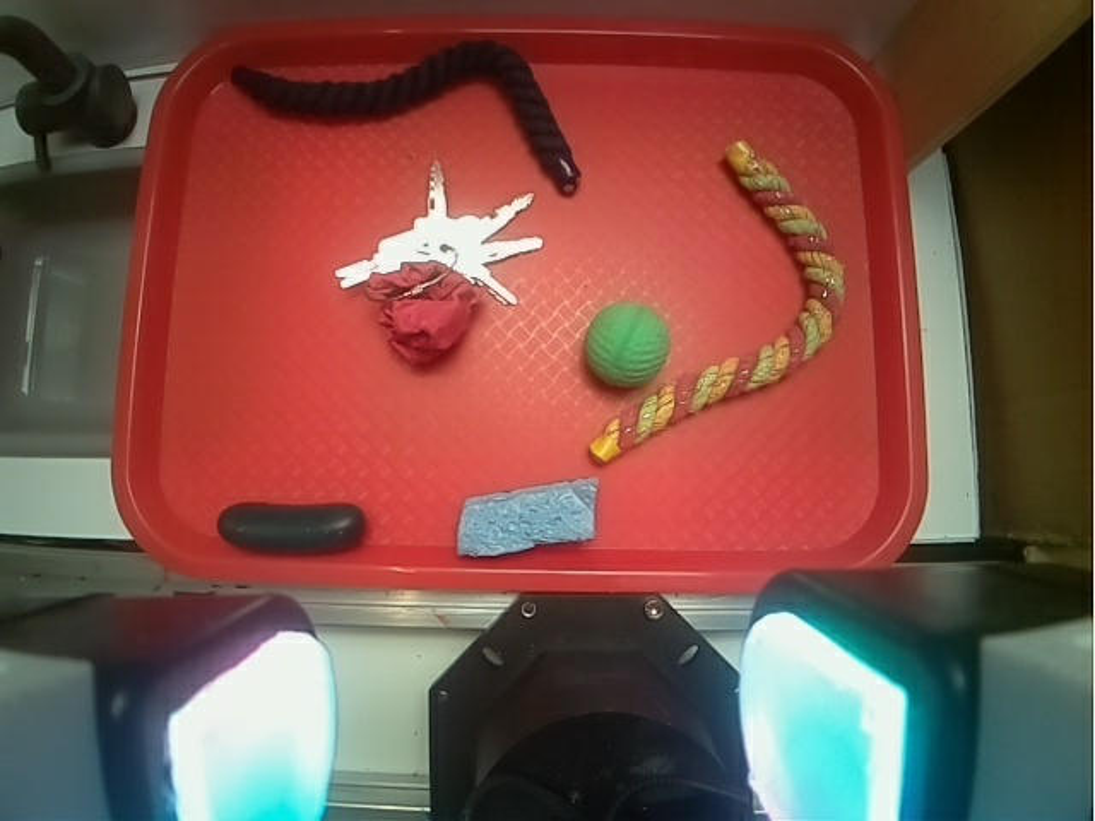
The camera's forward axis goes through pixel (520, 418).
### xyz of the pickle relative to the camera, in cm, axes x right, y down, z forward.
(-10.9, 5.2, 26.4)

